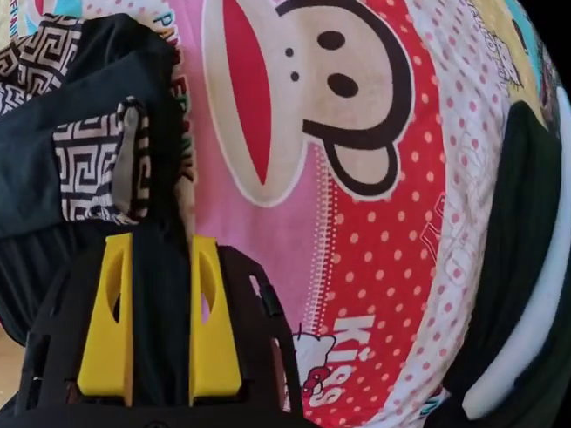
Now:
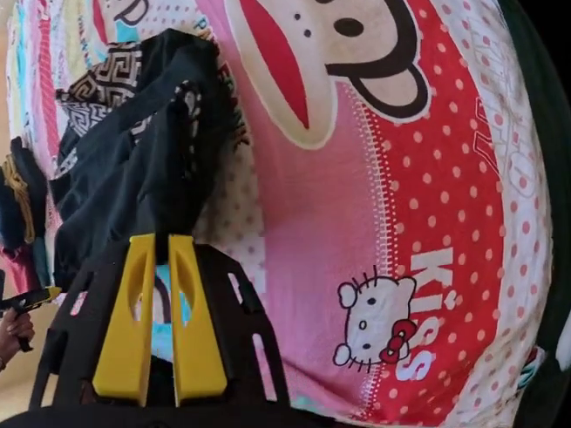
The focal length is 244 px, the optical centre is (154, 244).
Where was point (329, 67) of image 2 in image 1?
[306, 123]
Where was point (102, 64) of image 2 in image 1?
[30, 38]
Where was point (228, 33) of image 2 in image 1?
[197, 42]
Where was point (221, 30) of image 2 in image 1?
[189, 35]
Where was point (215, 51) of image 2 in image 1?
[174, 59]
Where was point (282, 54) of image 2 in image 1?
[256, 90]
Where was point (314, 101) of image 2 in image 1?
[278, 155]
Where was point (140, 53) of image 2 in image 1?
[79, 35]
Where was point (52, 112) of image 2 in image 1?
out of view
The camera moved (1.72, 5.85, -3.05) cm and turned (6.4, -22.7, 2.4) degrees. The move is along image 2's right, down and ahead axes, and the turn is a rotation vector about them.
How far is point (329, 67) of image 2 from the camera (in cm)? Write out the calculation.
Match in image 1: (306, 123)
Lens distortion: too large to triangulate
Depth ≈ 13.0 cm
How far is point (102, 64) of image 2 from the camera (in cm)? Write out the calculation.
Match in image 1: (30, 38)
Lens distortion: too large to triangulate
Depth ≈ 31.3 cm
